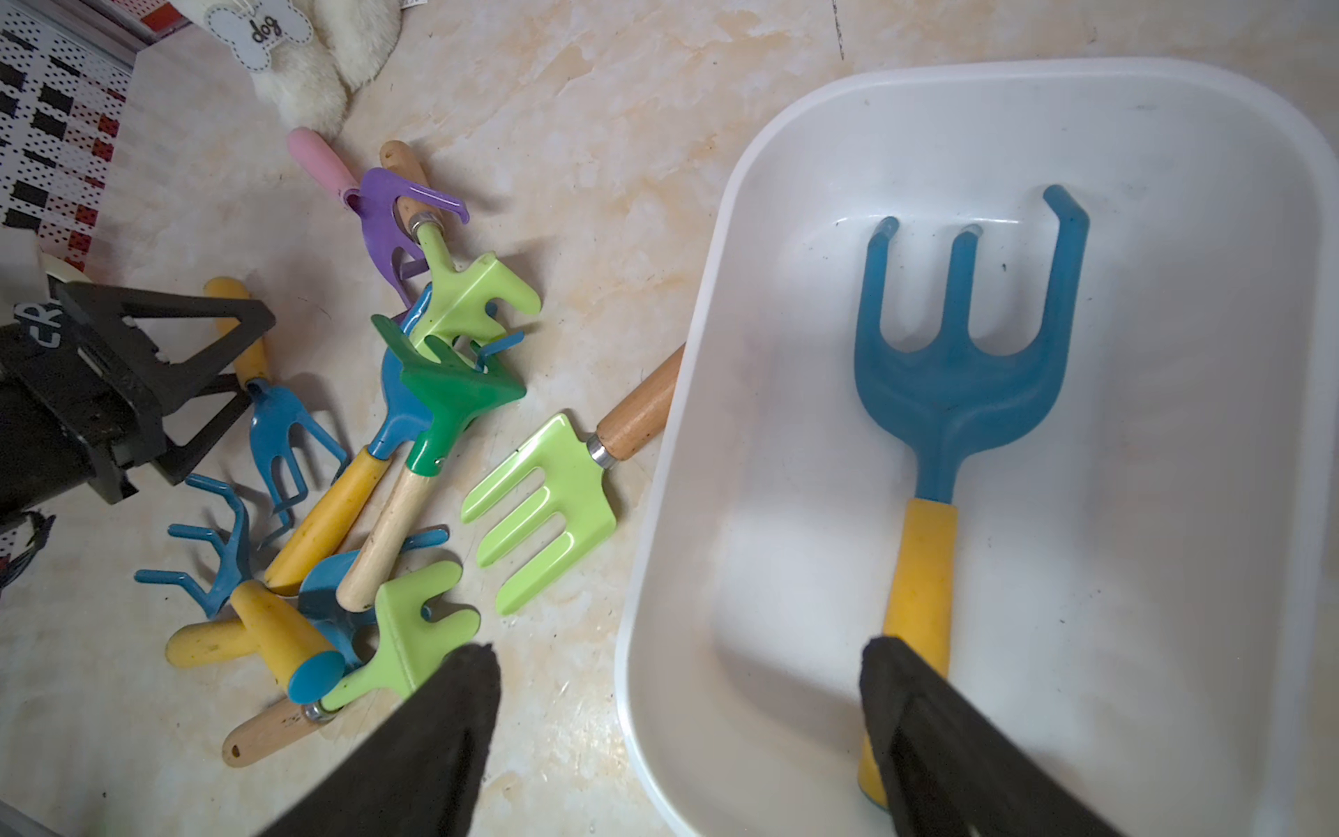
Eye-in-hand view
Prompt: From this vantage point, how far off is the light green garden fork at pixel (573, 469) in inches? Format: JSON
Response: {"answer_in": 9.8}

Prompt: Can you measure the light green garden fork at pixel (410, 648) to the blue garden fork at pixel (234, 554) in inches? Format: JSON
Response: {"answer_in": 7.1}

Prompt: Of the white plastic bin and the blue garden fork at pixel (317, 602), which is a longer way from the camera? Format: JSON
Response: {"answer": "blue garden fork"}

